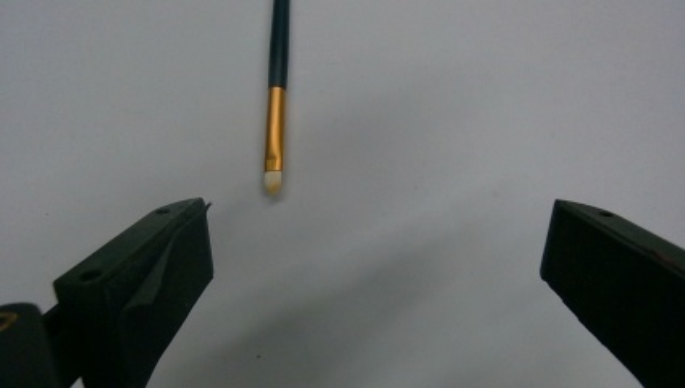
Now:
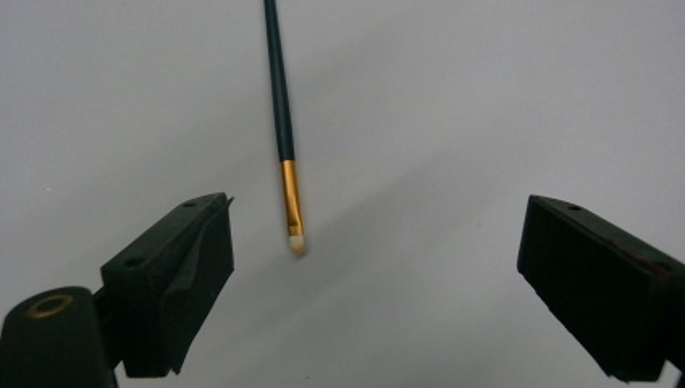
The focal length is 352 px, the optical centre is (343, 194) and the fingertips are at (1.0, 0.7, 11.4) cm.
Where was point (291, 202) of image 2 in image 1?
[273, 134]
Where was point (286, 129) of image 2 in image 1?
[282, 55]
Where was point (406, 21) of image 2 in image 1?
out of view
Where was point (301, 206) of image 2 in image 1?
[285, 142]
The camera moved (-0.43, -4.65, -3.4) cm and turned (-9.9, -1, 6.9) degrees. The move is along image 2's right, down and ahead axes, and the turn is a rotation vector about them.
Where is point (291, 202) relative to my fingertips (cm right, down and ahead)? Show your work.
Same point in image 1: (273, 134)
Lens distortion: small
Corrected for the turn = (273, 134) rotated by (9.9, 1, -6.9) degrees = (266, 78)
Shift in y = 78 - 202 = -124 px
Pixels from centre = 78 - 194 = -116 px
Depth = (focal length * move down - pixels from centre * move ahead) / shift = (352 * (-4.65) - (-116) * (-3.4)) / (-124) = (-1636.8 - 394.4) / (-124) = -2031.2 / (-124) = 16.4 cm
Right of the camera = (x - centre x) * depth / focal length = (291 - 343) * 16.4 / 352 = -2.4 cm
Down from the camera = (y - centre y) * depth / focal length = (202 - 194) * 16.4 / 352 = 0.4 cm
From the fingertips = (right, down, depth) - fingertips = (-2.4, 0.4, 16.4) - (1.0, 0.7, 11.4) = (-3.4, -0.3, 5.0) cm
Between the fingers? no
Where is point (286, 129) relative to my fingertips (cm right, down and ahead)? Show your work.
Same point in image 1: (282, 55)
Lens distortion: small
Corrected for the turn = (282, 55) rotated by (9.9, 1, -6.9) degrees = (262, -11)
Shift in y = -11 - 129 = -140 px
Pixels from centre = -11 - 194 = -205 px
Depth = (focal length * move down - pixels from centre * move ahead) / shift = (352 * (-4.65) - (-205) * (-3.4)) / (-140) = (-1636.8 - 697) / (-140) = -2333.8 / (-140) = 16.7 cm
Right of the camera = (x - centre x) * depth / focal length = (286 - 343) * 16.7 / 352 = -2.7 cm
Down from the camera = (y - centre y) * depth / focal length = (129 - 194) * 16.7 / 352 = -3.1 cm
From the fingertips = (right, down, depth) - fingertips = (-2.7, -3.1, 16.7) - (1.0, 0.7, 11.4) = (-3.7, -3.8, 5.3) cm
Between the fingers? no
